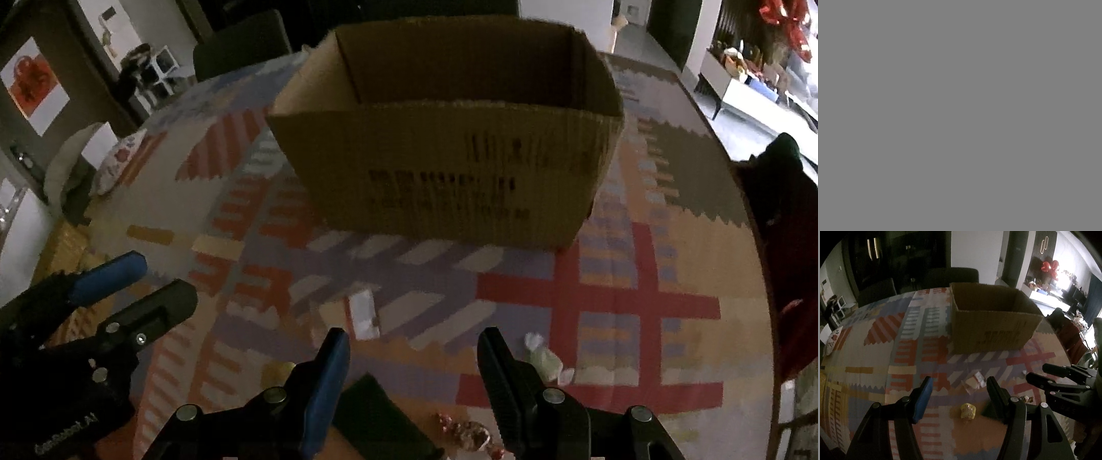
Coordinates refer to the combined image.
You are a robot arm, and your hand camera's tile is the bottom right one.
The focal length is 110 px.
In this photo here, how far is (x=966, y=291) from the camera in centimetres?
28.8

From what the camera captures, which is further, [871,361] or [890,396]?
[871,361]

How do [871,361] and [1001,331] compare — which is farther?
[871,361]

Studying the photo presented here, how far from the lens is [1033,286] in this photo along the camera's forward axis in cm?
157.0

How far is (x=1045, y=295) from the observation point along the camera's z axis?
5.471 feet

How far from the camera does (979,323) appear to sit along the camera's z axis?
214 mm

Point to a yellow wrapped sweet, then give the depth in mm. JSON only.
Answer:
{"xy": [968, 410], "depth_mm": 215}

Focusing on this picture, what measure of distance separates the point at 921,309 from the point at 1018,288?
2767 mm

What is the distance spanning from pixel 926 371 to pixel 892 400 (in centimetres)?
13.2

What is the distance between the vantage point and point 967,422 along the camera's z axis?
0.213 m

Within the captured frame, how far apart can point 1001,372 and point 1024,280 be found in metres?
2.677

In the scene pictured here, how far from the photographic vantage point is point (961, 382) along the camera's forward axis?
10.58 inches

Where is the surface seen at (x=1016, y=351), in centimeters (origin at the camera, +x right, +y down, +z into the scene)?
(18.9, 0.3, 32.7)

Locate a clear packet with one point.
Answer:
(973, 384)

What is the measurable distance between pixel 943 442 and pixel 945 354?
0.790 feet

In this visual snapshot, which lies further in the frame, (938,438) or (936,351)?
(936,351)

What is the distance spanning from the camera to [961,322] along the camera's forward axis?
208mm

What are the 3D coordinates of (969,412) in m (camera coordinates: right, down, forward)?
(0.022, 0.136, 0.214)

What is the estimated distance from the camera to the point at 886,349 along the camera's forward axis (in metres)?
0.316
